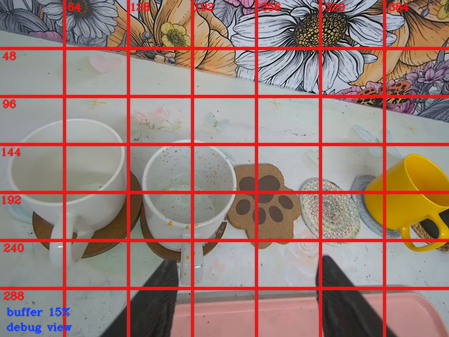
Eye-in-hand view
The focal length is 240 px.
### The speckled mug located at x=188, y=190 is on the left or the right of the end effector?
Left.

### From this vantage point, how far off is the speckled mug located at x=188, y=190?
312 millimetres.

